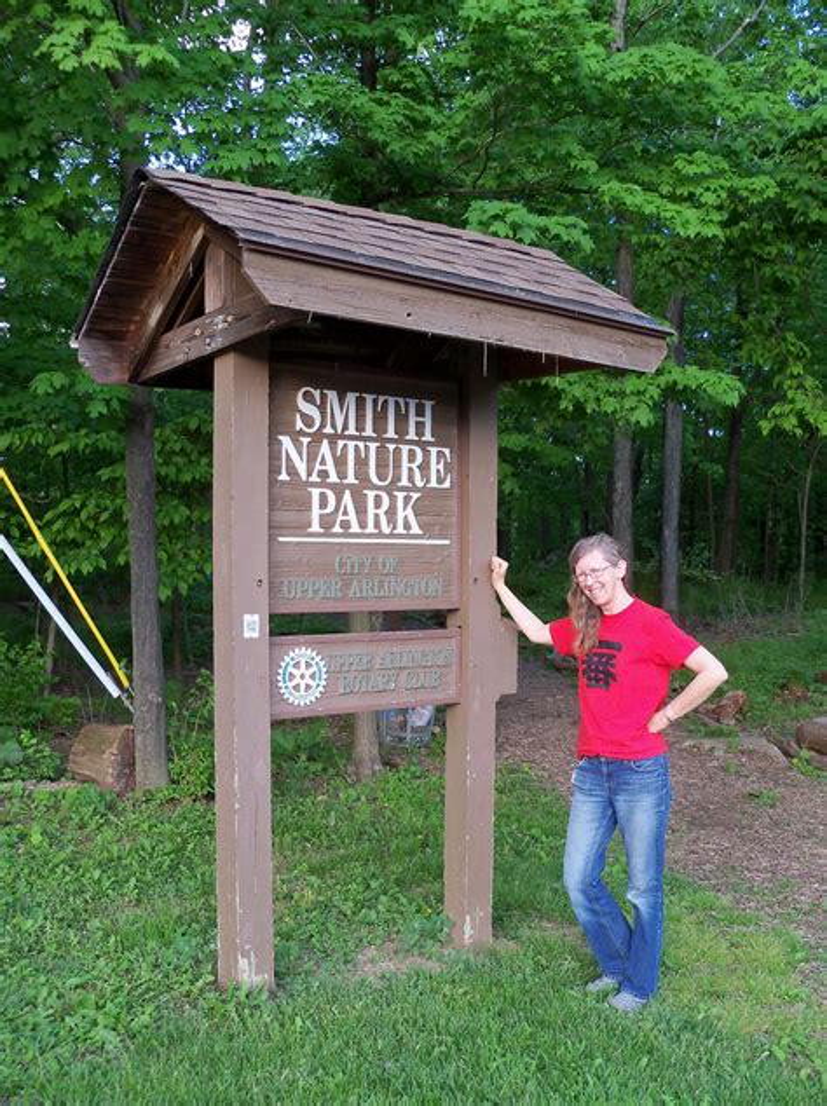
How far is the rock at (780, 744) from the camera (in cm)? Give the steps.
Opposite edges: (766, 728), (798, 757)
Physical size ≈ 41.1 cm
Size in pixels = √((798 − 766)² + (757 − 728)²) = 43 px
Focal length ≈ 1000 px
Depth = focal length × physical size / size in pixels = 1000 × 41.1 / 43 = 955.8 cm
